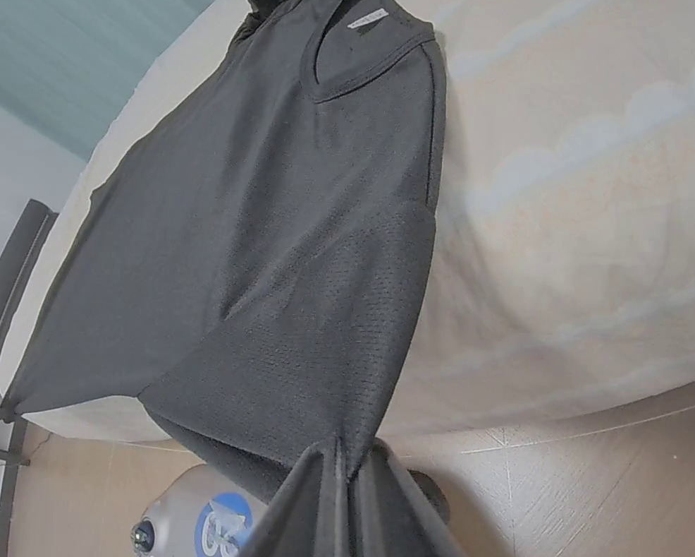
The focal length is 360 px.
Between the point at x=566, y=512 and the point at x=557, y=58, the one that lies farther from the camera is the point at x=566, y=512.
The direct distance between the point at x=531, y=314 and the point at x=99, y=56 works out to 243.7 centimeters.
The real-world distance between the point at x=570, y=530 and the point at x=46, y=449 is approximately 222.0 centimeters.
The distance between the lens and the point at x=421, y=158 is 14.6 centimeters.
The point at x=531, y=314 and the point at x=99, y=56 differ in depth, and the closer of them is the point at x=531, y=314.
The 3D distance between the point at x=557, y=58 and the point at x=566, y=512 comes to 48.3 centimeters.
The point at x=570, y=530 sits 35.5 centimeters from the camera.
